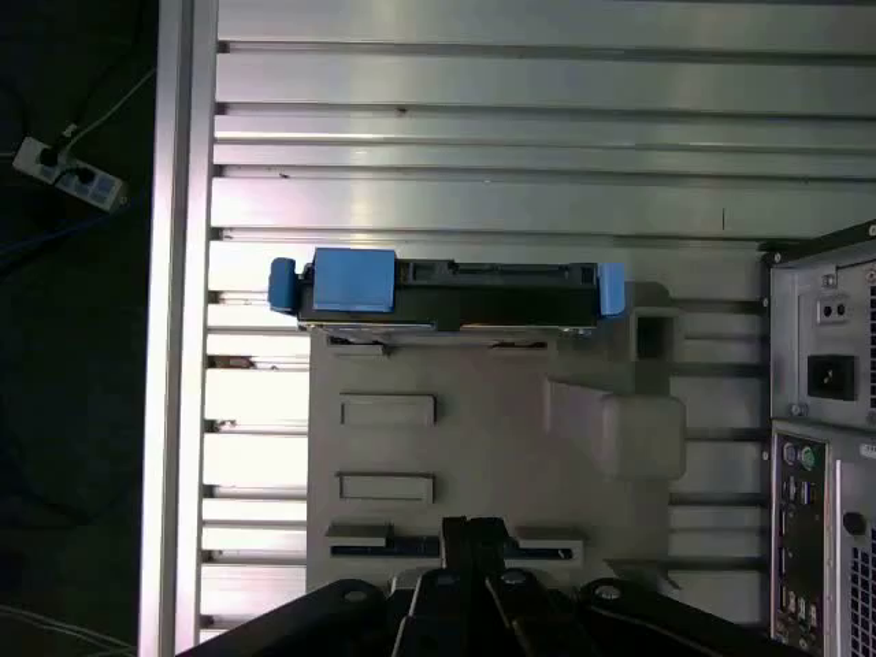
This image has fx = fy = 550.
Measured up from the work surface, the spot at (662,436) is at fourteen centimetres.
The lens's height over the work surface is thirty-three centimetres.
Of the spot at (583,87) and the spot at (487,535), the spot at (487,535) is higher.
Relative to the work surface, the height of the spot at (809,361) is three centimetres.
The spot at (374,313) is sixteen centimetres above the work surface.
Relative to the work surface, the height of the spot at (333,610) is twenty-three centimetres.
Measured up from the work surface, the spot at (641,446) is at fourteen centimetres.
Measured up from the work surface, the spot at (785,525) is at two centimetres.
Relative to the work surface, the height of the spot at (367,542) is three centimetres.
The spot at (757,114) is zero centimetres above the work surface.
